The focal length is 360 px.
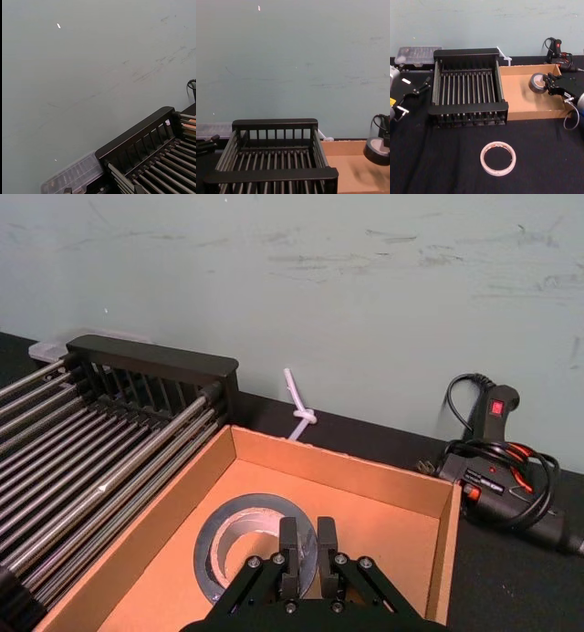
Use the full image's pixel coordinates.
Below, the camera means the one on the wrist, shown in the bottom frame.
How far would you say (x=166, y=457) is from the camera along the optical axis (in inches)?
10.54

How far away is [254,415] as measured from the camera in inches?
16.13

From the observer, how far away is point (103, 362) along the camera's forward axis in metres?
0.374

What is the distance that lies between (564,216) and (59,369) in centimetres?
45.8

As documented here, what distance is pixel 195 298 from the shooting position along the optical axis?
40.7 cm

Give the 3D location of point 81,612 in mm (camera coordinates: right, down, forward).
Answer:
(-128, 117, 214)

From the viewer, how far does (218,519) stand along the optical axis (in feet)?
0.598

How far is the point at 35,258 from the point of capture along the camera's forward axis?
1.650 feet

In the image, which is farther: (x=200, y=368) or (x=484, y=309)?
(x=200, y=368)

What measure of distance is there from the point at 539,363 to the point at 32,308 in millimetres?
699

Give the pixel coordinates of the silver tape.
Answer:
[239,545]

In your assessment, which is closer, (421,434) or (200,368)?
(200,368)

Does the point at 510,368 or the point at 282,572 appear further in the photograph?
the point at 510,368

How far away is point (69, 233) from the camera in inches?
17.48

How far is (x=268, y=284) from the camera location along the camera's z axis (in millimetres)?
355

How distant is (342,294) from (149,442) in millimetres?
210

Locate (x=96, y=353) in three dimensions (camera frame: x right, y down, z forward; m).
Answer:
(-0.205, -0.068, 0.371)

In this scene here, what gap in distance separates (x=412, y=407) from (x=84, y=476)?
0.316 meters
